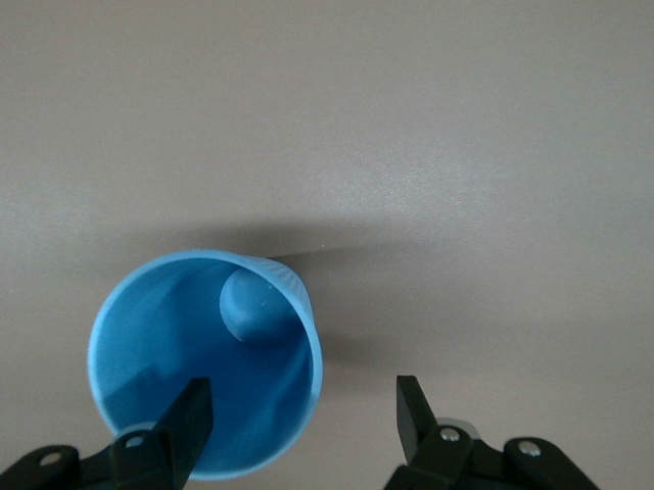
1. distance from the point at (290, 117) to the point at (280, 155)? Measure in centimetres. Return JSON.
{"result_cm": 2.3}
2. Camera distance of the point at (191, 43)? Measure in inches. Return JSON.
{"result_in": 9.0}
